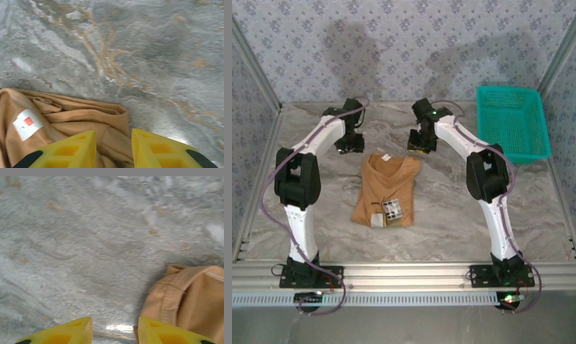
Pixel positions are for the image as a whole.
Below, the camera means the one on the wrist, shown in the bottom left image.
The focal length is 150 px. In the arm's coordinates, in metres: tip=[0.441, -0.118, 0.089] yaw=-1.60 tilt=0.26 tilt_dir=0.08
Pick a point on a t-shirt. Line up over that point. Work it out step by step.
T-shirt: at (197, 298)
Spot straight below the gripper: (116, 289)
Offset right in the picture: about 0.074 m
Offset up in the picture: about -0.003 m
Picture right, in the arm's axes = (cos(yaw), sin(yaw)) = (cos(-1.60), sin(-1.60)) = (-0.029, -1.000)
Picture up, in the arm's axes = (-sin(yaw), cos(yaw)) = (1.000, -0.029)
Move = offset right * picture right + offset up * picture up = 0.074 * (-0.029, -1.000) + (-0.003) * (1.000, -0.029) = (-0.005, -0.074) m
New position = tip + move = (0.441, -0.118) + (-0.005, -0.074) = (0.436, -0.192) m
Distance to move = sqrt((-0.005)^2 + (-0.074)^2) = 0.074 m
Lined up to begin with (within 0.02 m)? 0.074 >= 0.02, so no
